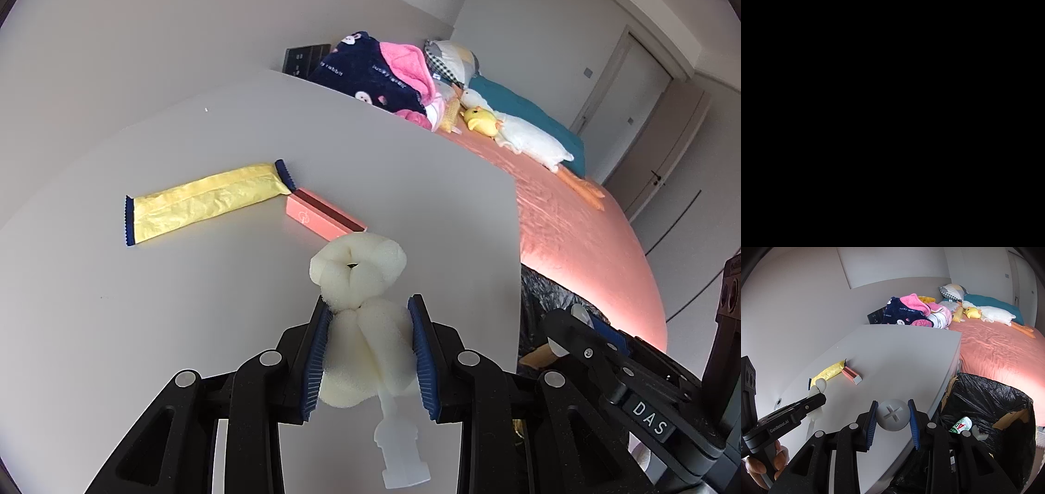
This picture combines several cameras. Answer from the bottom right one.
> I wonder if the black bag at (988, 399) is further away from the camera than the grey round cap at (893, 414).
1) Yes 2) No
1
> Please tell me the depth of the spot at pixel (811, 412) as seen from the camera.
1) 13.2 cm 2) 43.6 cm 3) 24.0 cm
1
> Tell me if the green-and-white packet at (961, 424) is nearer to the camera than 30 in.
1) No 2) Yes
2
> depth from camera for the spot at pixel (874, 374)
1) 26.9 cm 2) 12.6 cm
1
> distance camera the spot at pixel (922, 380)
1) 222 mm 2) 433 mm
1
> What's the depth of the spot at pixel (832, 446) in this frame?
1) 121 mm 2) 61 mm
2
